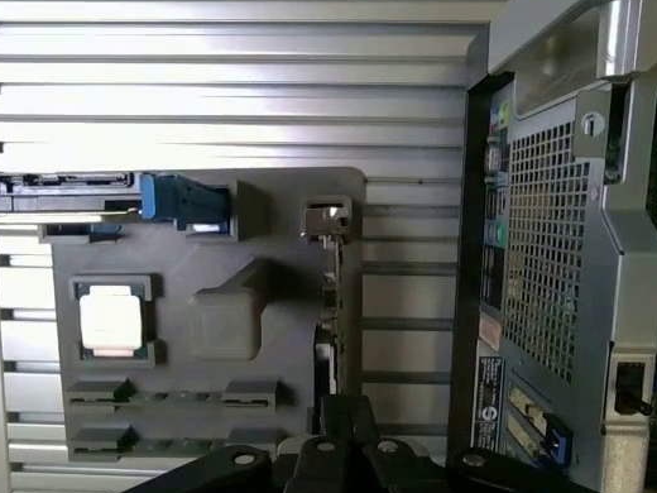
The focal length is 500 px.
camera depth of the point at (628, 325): 179 millimetres
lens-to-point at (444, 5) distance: 337 millimetres
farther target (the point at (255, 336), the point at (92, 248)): the point at (92, 248)
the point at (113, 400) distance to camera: 325 millimetres
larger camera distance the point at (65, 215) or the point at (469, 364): the point at (469, 364)
